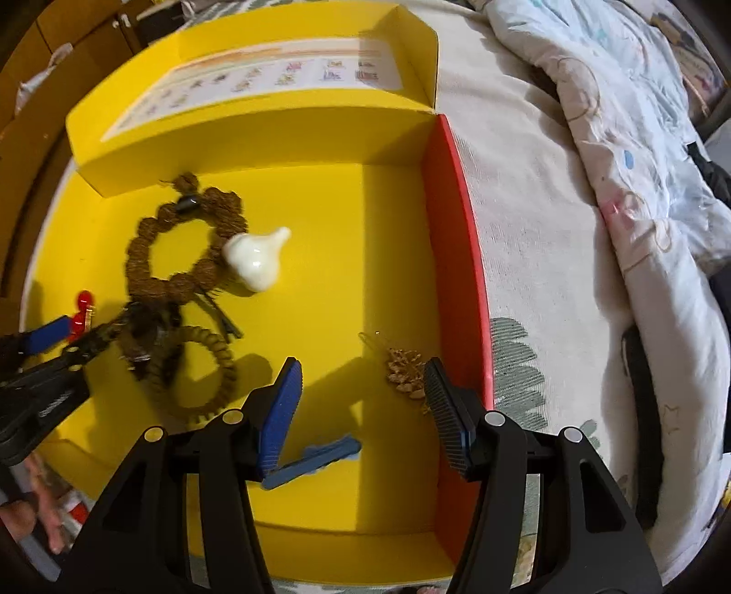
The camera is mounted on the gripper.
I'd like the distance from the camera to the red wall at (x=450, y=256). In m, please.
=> 0.143
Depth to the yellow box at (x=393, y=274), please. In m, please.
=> 0.167
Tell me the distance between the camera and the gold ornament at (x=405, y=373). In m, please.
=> 0.145
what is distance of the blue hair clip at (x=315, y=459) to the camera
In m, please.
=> 0.123
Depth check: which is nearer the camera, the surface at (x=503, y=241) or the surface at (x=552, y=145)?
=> surface at (x=503, y=241)
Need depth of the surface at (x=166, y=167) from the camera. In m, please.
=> 0.176
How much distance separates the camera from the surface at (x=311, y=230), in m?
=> 0.175
